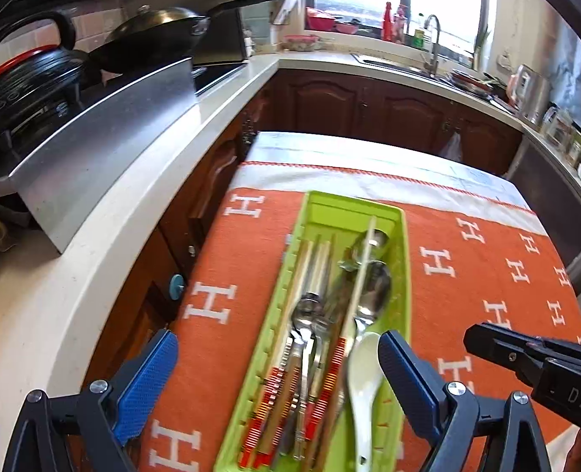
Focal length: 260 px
Between the spot at pixel (291,225) and the spot at pixel (454,360), the one closer to the camera is the spot at pixel (454,360).
Between the spot at pixel (108,385) and the spot at pixel (291,452), the one closer to the camera is the spot at pixel (108,385).
Between the spot at pixel (141,73) and the spot at pixel (243,469), the one closer to the camera is the spot at pixel (243,469).
The z-distance from the camera to the spot at pixel (252,321) is 237 millimetres.
